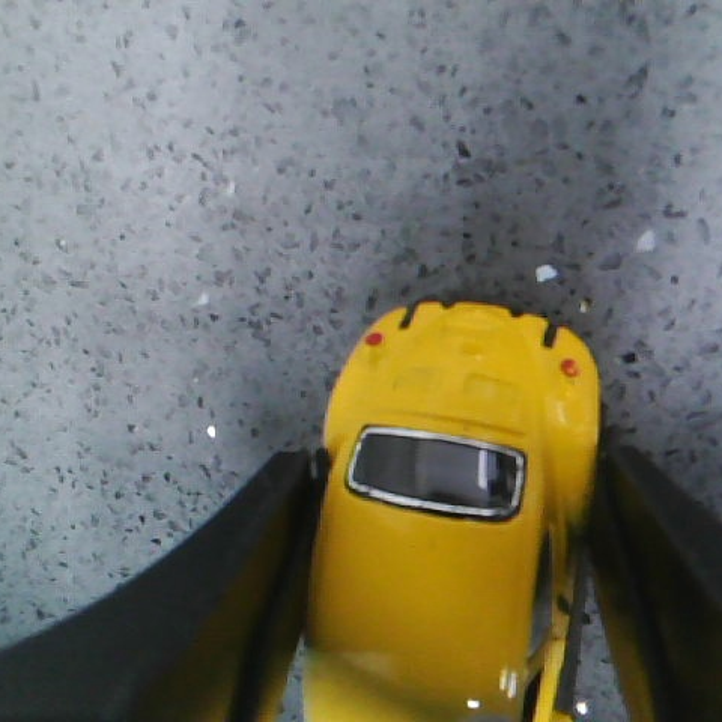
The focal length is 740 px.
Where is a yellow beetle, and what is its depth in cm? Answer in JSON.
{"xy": [462, 420], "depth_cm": 10.8}
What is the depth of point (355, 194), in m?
0.136
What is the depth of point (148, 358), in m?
0.157
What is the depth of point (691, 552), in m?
0.083
